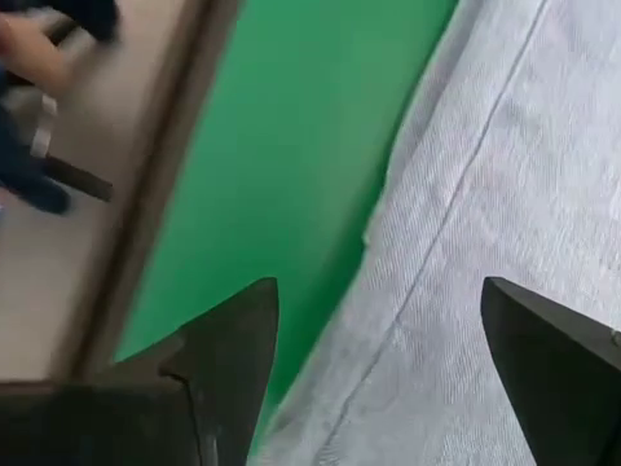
Can you measure the surface at (205, 201) to the surface at (185, 241)? No need to be exact. Roughly 16 millimetres
Tell me the distance from the viewpoint to the surface at (185, 241). No need to be exact. Roughly 154 millimetres
Is the surface at (205, 201) at less than 68 millimetres from the camera? Yes or no? No
Find the depth of the surface at (264, 165). No need to be exact. Roughly 159 millimetres
how far past the surface at (220, 355) is the surface at (251, 128), depth-wise
No need to be exact. Roughly 91 millimetres
How far away does the surface at (316, 444) sit from the point where this was shot? No need to be exact. Roughly 148 millimetres
Quick one: depth of the surface at (31, 280)? No need to be exact. Roughly 151 millimetres
So how far is the surface at (251, 128) from the surface at (31, 280)? No need to be exact. Roughly 93 millimetres
